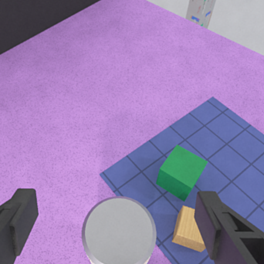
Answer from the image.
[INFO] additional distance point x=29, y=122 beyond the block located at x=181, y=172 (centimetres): 10.3
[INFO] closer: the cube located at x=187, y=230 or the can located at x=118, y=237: can
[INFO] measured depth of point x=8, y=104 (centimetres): 48.9
